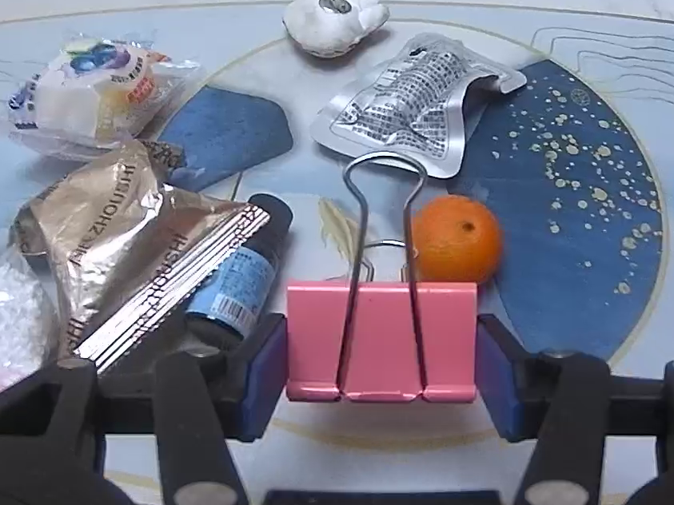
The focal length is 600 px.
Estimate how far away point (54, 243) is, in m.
0.198
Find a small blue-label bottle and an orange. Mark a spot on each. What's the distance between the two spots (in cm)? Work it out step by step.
Small blue-label bottle: pixel (237, 280), depth ~ 20.8 cm
Orange: pixel (456, 238), depth ~ 21.6 cm
Difference in the image plane ~ 8.0 cm
Depth difference = 21.6 - 20.8 = 0.8 cm
Total distance = sqrt(difference in the image plane**2 + depth difference**2) = sqrt(8.0**2 + 0.8**2) = 8.0 cm
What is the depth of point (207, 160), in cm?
27.9
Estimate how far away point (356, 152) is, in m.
0.273
